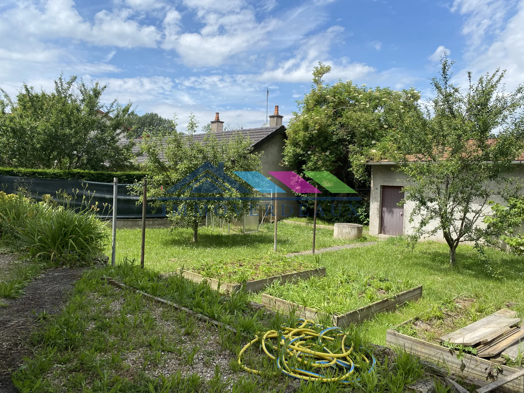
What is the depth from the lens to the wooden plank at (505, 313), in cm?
486.7
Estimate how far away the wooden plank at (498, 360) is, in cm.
337.7
